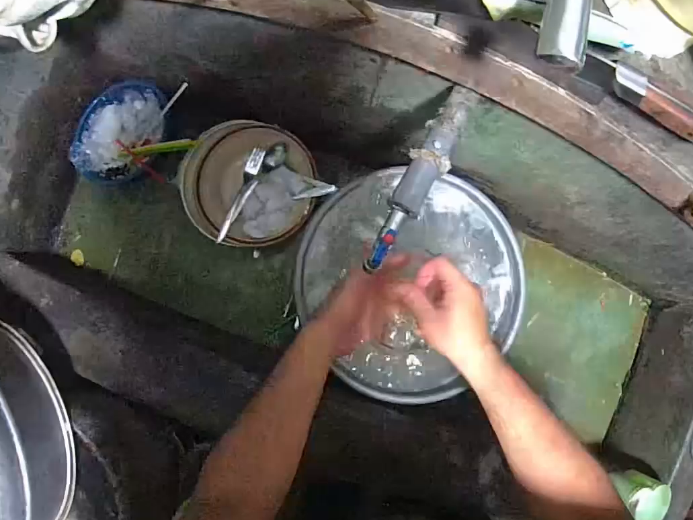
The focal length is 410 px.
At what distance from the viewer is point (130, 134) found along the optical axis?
742 millimetres

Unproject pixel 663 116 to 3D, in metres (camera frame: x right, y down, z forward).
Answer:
(0.262, -0.132, 0.259)

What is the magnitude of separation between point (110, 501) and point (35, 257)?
0.56 m

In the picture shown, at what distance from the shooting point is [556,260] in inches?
33.73

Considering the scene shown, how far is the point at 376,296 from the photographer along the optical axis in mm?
538

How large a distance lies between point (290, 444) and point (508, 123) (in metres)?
0.44

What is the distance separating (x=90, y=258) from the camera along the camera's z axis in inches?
32.08

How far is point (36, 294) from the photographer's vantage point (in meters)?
0.56

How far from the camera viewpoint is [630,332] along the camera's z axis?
858mm

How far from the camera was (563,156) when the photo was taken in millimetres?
464

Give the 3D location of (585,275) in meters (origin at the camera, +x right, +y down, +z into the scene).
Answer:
(0.559, 0.023, 0.856)

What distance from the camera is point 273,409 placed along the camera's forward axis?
0.40 m

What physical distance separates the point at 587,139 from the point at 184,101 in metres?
0.96

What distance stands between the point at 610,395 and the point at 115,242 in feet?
4.03

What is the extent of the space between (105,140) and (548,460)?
91.4 cm

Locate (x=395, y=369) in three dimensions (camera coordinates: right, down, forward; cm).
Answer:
(7.8, 17.6, 64.8)

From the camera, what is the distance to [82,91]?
64.9 centimetres

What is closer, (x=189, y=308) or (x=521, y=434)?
(x=521, y=434)

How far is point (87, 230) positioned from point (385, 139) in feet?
2.19
